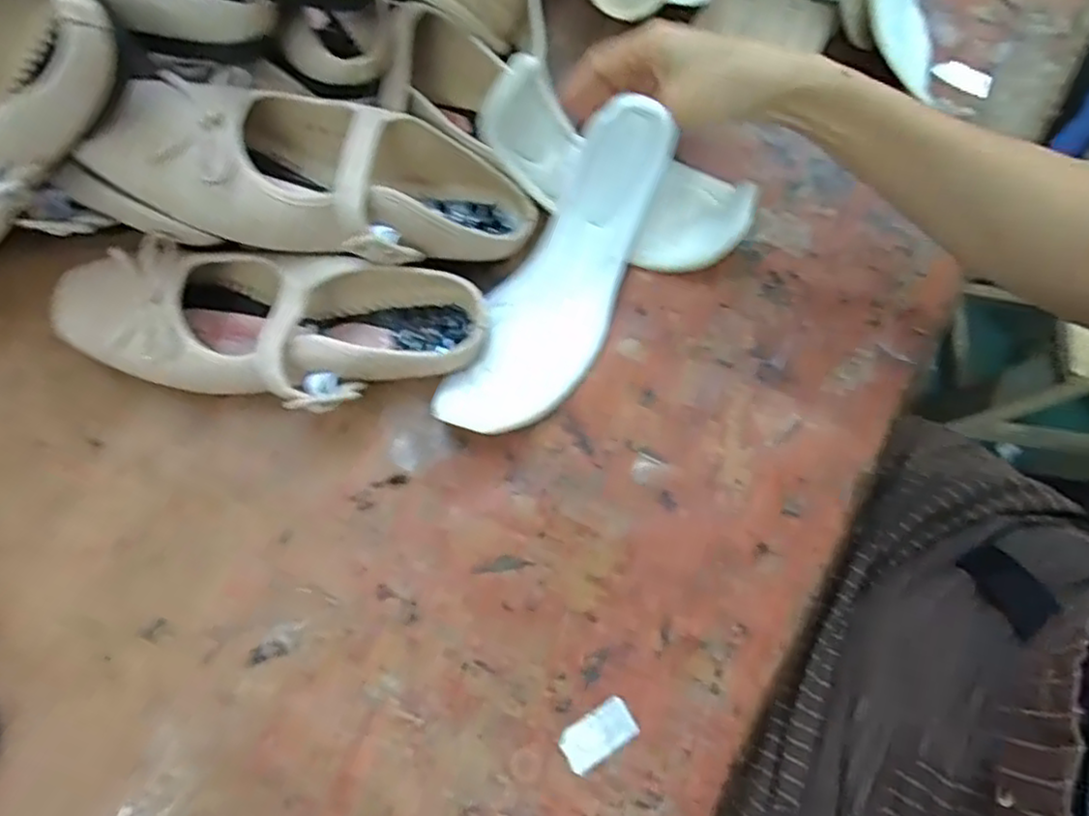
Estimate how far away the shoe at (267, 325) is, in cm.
41.2
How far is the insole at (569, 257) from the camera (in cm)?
42.3
